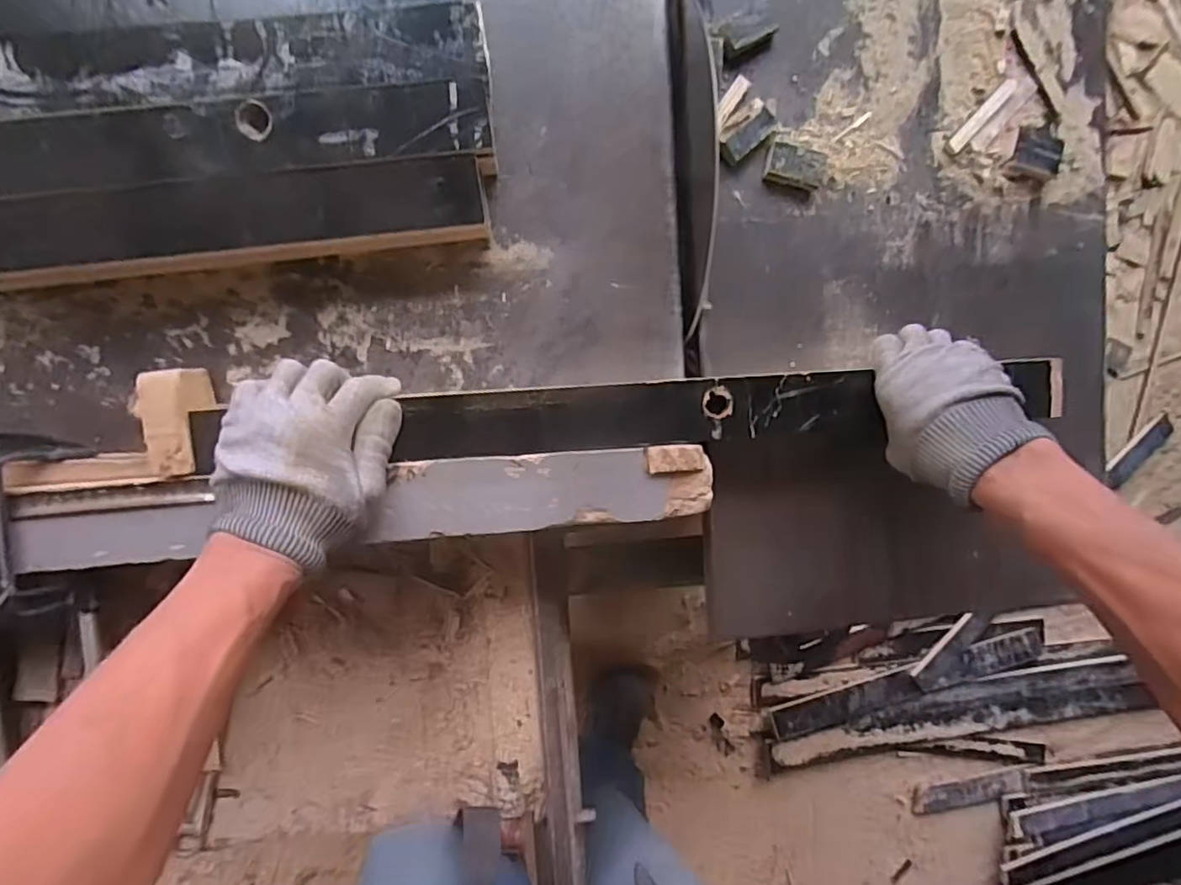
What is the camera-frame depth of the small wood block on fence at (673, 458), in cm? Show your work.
Edges: (646, 462), (708, 457)
Actual size parallel to the image plane ~ 4.6 cm
Size in the image = sqrt((708 - 646)**2 + (462 - 457)**2) = 62 px
Focal length ~ 620 px
Distance from the camera = focal length * actual size / size in the image = 620 * 4.6 / 62 = 46.0 cm
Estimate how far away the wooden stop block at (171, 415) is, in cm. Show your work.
Edges: (175, 368), (175, 477)
Actual size parallel to the image plane ~ 8.0 cm
Size in the image = 477 - 368 = 109 px
Distance from the camera = focal length * actual size / size in the image = 620 * 8.0 / 109 = 45.5 cm
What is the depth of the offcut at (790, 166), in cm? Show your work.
Edges: (766, 159), (825, 173)
Actual size parallel to the image plane ~ 5.0 cm
Size in the image = sqrt((825 - 766)**2 + (173 - 159)**2) = 61 px
Distance from the camera = focal length * actual size / size in the image = 620 * 5.0 / 61 = 50.8 cm
